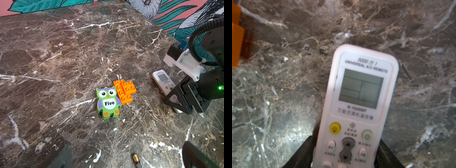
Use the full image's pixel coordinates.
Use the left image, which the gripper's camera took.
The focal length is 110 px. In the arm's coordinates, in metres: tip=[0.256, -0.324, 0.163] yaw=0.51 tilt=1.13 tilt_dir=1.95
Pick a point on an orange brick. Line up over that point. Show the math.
Orange brick: pixel (124, 90)
Where the gripper would land: (104, 163)
Error right in the image ~ 0.034 m
Error up in the image ~ 0.143 m
Image right, in the arm's axes = (cos(yaw), sin(yaw)) = (cos(0.51), sin(0.51)) = (0.873, 0.488)
Image up, in the arm's axes = (-sin(yaw), cos(yaw)) = (-0.488, 0.873)
Move = error right * image right + error up * image up = 0.034 * (0.873, 0.488) + 0.143 * (-0.488, 0.873) = (-0.040, 0.141) m
Target = tip + move = (0.256, -0.324) + (-0.040, 0.141) = (0.216, -0.183) m
Distance to move = sqrt((-0.040)**2 + 0.141**2) = 0.147 m
Already lined up (within 0.02 m)? 0.147 >= 0.02, so no
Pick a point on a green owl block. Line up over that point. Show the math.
Green owl block: pixel (108, 102)
Where the gripper would land: (104, 163)
Error right in the image ~ -0.005 m, ignoring height (the point only appears right of the landing spot because of the viewpoint)
Error up in the image ~ 0.106 m
Image right, in the arm's axes = (cos(yaw), sin(yaw)) = (cos(0.51), sin(0.51)) = (0.873, 0.488)
Image up, in the arm's axes = (-sin(yaw), cos(yaw)) = (-0.488, 0.873)
Move = error right * image right + error up * image up = -0.005 * (0.873, 0.488) + 0.106 * (-0.488, 0.873) = (-0.056, 0.090) m
Target = tip + move = (0.256, -0.324) + (-0.056, 0.090) = (0.200, -0.234) m
Distance to move = sqrt((-0.056)**2 + 0.090**2) = 0.106 m
Already lined up (within 0.02 m)? 0.106 >= 0.02, so no
